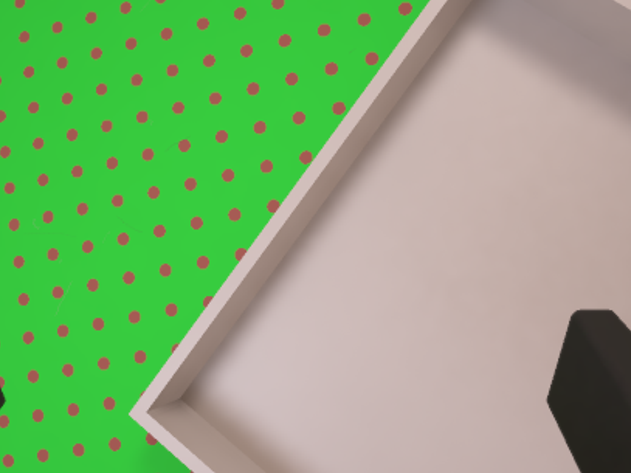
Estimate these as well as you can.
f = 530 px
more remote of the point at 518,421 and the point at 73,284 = point at 73,284
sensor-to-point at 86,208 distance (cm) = 33.1
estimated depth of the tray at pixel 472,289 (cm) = 27.6
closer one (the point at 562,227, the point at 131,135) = point at 562,227
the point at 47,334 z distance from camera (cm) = 32.6
